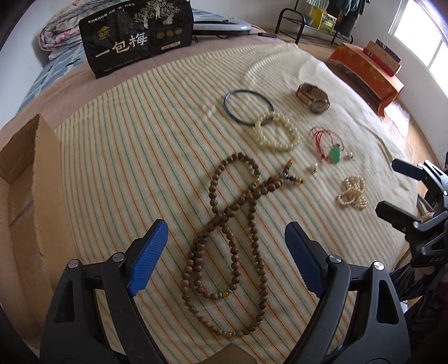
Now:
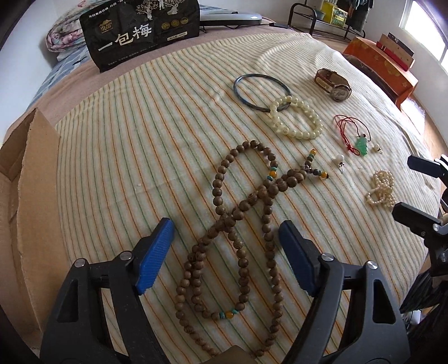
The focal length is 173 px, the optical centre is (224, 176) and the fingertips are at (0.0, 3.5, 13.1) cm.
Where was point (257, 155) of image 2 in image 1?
[243, 165]
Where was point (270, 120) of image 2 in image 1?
[254, 134]
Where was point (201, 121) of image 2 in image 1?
[196, 134]
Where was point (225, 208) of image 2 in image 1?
[219, 208]
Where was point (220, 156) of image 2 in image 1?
[213, 165]
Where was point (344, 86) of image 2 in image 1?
[323, 100]
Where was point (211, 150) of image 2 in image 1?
[205, 160]
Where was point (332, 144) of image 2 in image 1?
[307, 154]
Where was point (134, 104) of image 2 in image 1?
[134, 115]
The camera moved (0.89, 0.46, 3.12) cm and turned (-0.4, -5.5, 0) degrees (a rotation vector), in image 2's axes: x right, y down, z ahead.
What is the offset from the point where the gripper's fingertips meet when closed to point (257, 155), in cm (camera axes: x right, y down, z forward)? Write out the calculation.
Same point in image 1: (243, 165)
Lens distortion: small
Corrected for the turn = (243, 165) rotated by (0.4, 5.5, 0) degrees = (260, 164)
Parallax in y = 164 - 155 = 9 px, too small to triangulate
Depth: about 14.2 cm
Right of the camera = (x - centre x) * depth / focal length = (257 - 224) * 14.2 / 173 = 2.7 cm
Down from the camera = (y - centre y) * depth / focal length = (155 - 176) * 14.2 / 173 = -1.7 cm
Offset = (right, down, depth) - fingertips = (2.7, -1.7, 14.2) - (0.0, 3.5, 13.1) = (2.7, -5.2, 1.1) cm
Would the fingertips close on that exact spot? no
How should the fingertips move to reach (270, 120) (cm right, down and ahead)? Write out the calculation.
Same point in image 1: (254, 134)
Lens distortion: too large to triangulate
Depth: about 16.1 cm
Right of the camera: about 4.5 cm
Down from the camera: about -5.5 cm
Offset = (right, down, depth) - fingertips = (4.5, -5.5, 16.1) - (0.0, 3.5, 13.1) = (4.5, -9.0, 3.0) cm
Would the fingertips close on that exact spot? no
